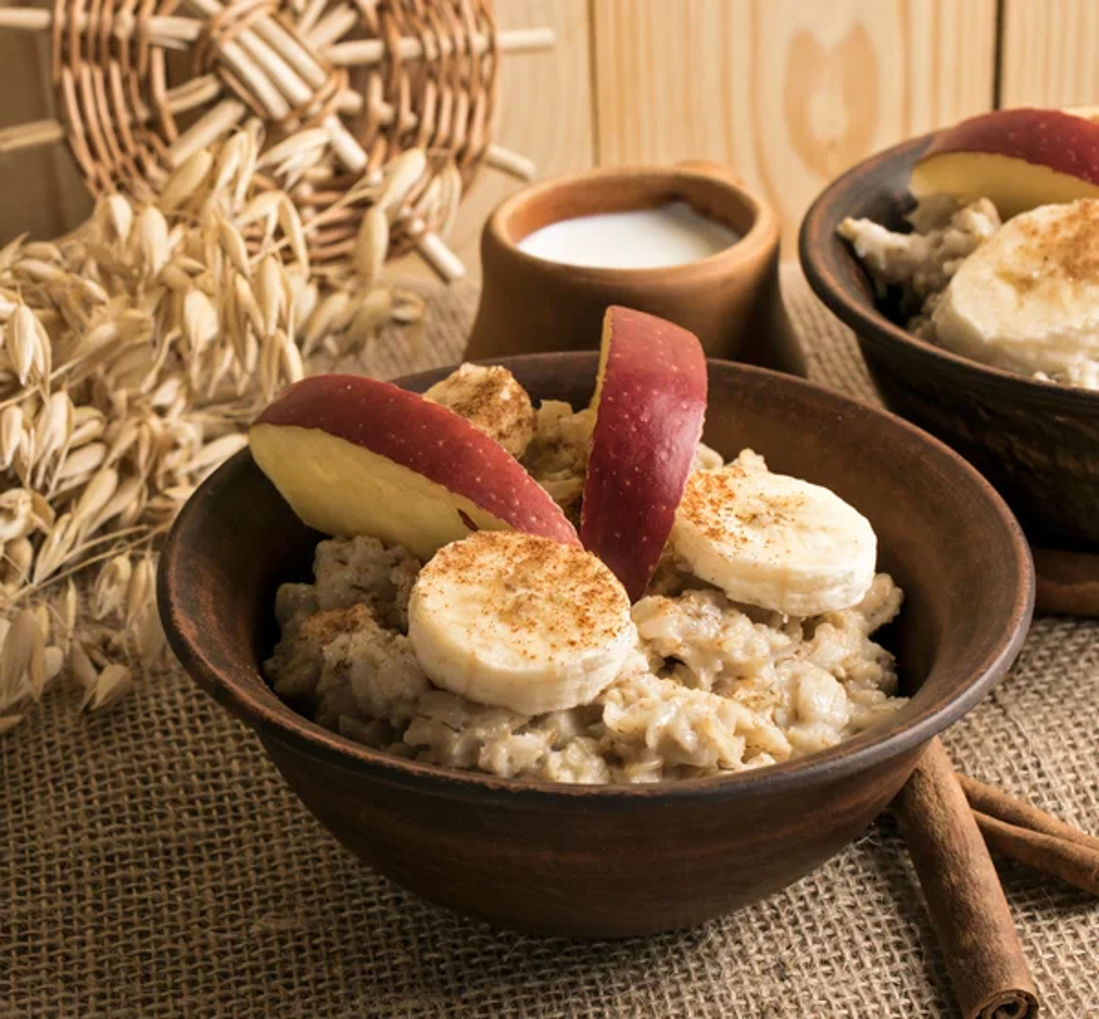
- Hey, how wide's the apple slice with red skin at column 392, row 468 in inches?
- 1 inch
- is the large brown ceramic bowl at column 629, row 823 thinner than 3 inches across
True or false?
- false
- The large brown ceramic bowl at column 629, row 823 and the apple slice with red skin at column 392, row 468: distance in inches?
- 3 inches
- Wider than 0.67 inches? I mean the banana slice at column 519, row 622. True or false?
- true
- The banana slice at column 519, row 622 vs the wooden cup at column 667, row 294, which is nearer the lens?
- the banana slice
